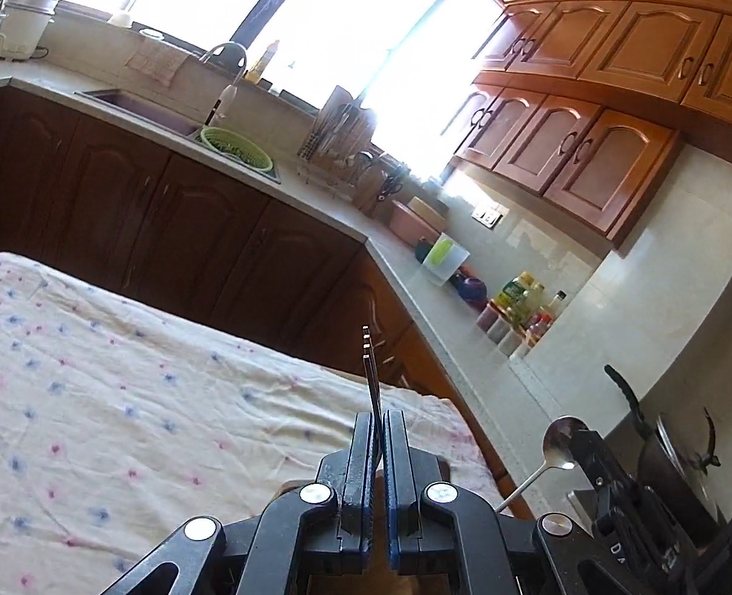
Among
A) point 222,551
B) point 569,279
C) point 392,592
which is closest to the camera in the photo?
point 222,551

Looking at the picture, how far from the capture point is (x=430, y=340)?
2.730ft

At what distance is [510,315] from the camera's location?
113.1 centimetres

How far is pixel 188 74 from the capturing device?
1.222 m

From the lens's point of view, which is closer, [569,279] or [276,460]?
[276,460]

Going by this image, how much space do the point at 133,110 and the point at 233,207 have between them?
2.167ft

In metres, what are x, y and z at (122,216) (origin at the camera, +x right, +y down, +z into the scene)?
(-0.772, -0.271, 0.985)

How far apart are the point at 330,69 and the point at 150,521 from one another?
1854 mm

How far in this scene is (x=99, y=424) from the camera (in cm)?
24.7

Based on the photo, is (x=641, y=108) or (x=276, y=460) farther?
(x=641, y=108)

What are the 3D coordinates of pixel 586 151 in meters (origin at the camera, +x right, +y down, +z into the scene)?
(0.679, -0.471, 0.956)

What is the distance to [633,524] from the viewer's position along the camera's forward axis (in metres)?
0.123

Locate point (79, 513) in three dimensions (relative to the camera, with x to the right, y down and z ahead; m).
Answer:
(-0.209, 0.149, 0.174)

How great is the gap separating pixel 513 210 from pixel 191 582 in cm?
168.7

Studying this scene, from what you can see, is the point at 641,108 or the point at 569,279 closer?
the point at 641,108

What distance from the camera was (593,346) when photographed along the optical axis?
80.6cm

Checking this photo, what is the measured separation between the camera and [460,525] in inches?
2.55

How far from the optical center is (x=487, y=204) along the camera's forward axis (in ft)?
5.509

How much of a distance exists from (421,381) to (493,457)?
263mm

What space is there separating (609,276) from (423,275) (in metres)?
0.622

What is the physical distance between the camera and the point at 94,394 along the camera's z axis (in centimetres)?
26.6

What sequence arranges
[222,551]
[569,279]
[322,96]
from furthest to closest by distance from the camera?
[322,96], [569,279], [222,551]

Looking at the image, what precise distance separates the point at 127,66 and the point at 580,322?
189.1 cm
